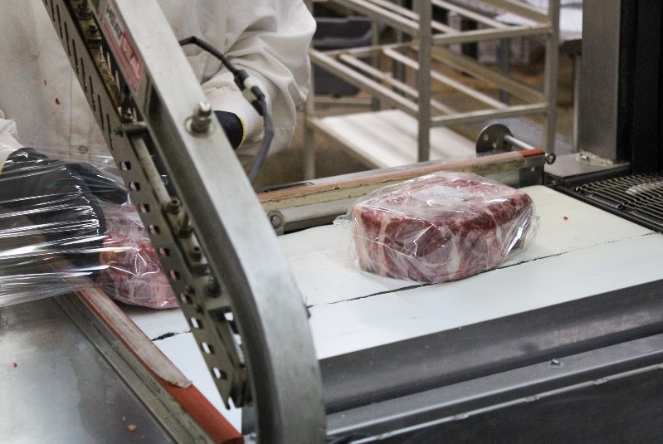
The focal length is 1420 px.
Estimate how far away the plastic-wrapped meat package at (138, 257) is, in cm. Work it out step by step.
Edges: (104, 203), (149, 308)
True size ≈ 15.5 cm
Size in the image = √((149 − 104)² + (308 − 203)²) = 114 px
Distance from the camera = focal length × true size ÷ size in the image = 1420 × 15.5 ÷ 114 = 193.1 cm
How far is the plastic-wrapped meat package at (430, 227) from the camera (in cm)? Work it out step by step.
Edges: (352, 250), (533, 204)
True size ≈ 26.6 cm
Size in the image = √((533 − 352)² + (250 − 204)²) = 187 px
Distance from the camera = focal length × true size ÷ size in the image = 1420 × 26.6 ÷ 187 = 202.0 cm
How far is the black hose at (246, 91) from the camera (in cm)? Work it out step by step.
Edges: (182, 40), (254, 183)
True size ≈ 17.7 cm
Size in the image = √((254 − 182)² + (183 − 40)²) = 160 px
Distance from the camera = focal length × true size ÷ size in the image = 1420 × 17.7 ÷ 160 = 157.1 cm
